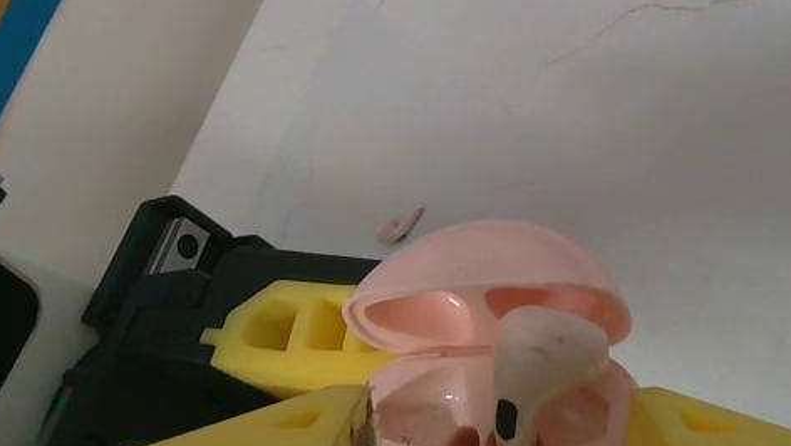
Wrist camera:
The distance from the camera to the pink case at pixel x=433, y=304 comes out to 11.0 cm.
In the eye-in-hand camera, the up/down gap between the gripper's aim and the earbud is 1.1 cm up.
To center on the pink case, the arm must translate left.
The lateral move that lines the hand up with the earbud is 0.7 cm to the right.
